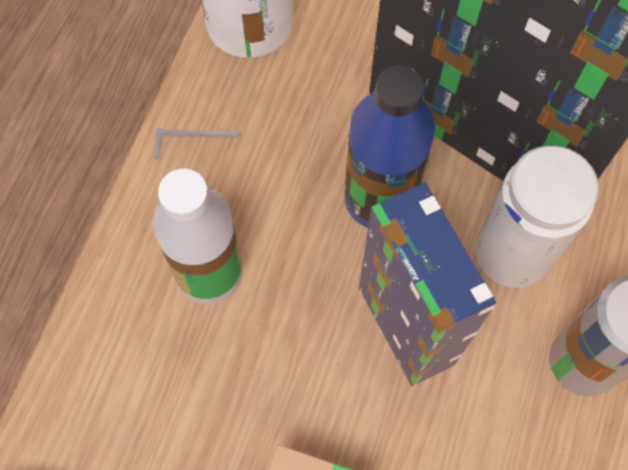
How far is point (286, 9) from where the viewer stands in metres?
0.750

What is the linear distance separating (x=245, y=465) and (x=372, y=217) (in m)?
0.221

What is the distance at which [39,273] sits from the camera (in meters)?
1.470

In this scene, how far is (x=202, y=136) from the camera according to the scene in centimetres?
75.9

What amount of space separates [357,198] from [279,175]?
0.279 feet

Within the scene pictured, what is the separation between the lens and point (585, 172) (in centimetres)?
60.2

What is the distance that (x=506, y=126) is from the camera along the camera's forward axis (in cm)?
67.7

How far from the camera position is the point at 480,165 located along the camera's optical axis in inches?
29.60

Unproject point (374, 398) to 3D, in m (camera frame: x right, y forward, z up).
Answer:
(0.045, 0.687, -0.121)

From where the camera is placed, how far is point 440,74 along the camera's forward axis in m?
0.679

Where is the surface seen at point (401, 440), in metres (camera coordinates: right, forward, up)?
(0.064, 0.676, -0.150)

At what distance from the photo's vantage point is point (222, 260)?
2.090 ft

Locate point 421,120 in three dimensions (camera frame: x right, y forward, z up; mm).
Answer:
(71, 604, 75)

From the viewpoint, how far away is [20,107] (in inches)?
62.04
